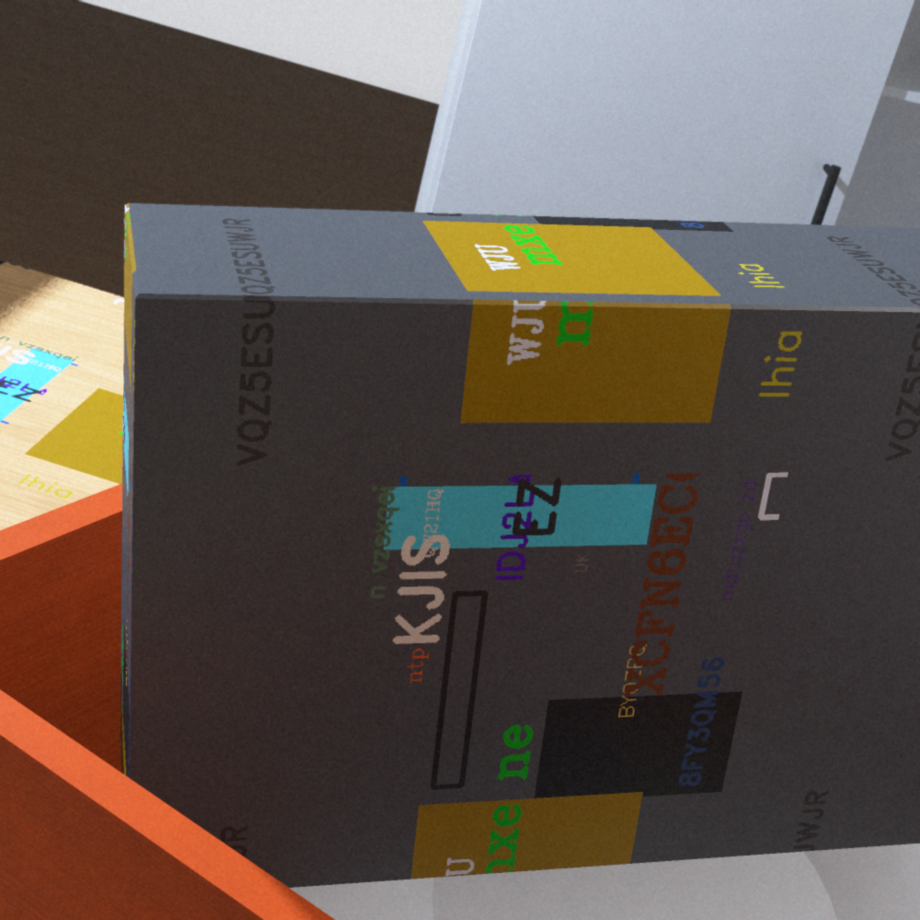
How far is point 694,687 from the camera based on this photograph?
390mm

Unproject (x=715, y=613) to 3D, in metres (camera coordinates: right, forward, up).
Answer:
(0.061, 0.382, -0.037)

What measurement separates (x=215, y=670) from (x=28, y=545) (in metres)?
0.09

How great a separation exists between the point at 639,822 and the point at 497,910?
0.05 m

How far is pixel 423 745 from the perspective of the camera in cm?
38.0

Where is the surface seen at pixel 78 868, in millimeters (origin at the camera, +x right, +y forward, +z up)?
(-83, 345, -88)

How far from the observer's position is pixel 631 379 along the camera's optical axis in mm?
349

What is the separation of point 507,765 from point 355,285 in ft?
0.42

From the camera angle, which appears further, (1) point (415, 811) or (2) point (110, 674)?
(2) point (110, 674)

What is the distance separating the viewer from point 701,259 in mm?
374

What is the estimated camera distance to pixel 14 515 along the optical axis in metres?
0.65

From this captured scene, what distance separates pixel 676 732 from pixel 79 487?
0.37 metres

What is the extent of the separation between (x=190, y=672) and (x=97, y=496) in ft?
0.34

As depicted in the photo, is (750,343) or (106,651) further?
(106,651)

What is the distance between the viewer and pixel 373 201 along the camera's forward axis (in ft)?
12.70

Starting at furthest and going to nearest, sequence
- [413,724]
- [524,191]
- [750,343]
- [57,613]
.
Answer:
1. [524,191]
2. [57,613]
3. [413,724]
4. [750,343]

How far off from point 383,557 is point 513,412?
0.04 meters

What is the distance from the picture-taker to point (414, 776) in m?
0.38

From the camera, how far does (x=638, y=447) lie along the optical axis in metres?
0.36

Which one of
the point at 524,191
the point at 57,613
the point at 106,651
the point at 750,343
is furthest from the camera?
the point at 524,191

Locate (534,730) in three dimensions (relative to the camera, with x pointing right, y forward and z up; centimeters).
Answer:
(1.8, 38.6, -6.6)

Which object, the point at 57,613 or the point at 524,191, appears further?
the point at 524,191

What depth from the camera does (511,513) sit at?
35.7 cm
